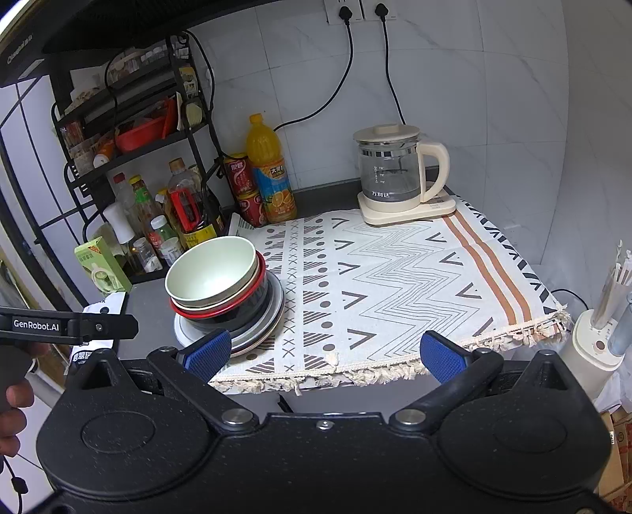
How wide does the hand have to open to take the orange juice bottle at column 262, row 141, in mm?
My estimate is 76 mm.

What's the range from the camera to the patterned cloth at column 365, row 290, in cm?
Looks like 50.3 cm.

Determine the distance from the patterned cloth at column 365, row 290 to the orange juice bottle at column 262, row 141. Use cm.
Estimated: 40.4 cm.

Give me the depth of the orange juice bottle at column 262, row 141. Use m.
Roughly 0.623 m from the viewpoint.

